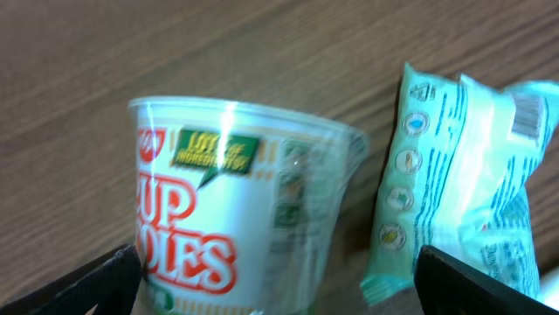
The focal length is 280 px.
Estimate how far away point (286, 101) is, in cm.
17.7
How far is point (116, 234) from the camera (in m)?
0.172
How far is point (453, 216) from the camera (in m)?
0.128
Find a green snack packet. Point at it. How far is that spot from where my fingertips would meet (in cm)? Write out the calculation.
Where the fingertips would meet: at (276, 260), depth ~ 9.5 cm
Green snack packet: at (472, 136), depth ~ 12.6 cm
Ahead = object depth - fingertip depth = 12.6 - 9.5 = 3.1 cm
Right of the fingertips ~ 8.8 cm
Down from the fingertips ~ -4.3 cm
Straight-line distance = sqrt(ahead**2 + right**2 + down**2) = sqrt(3.1**2 + 8.8**2 + (-4.3)**2) = 10.3 cm
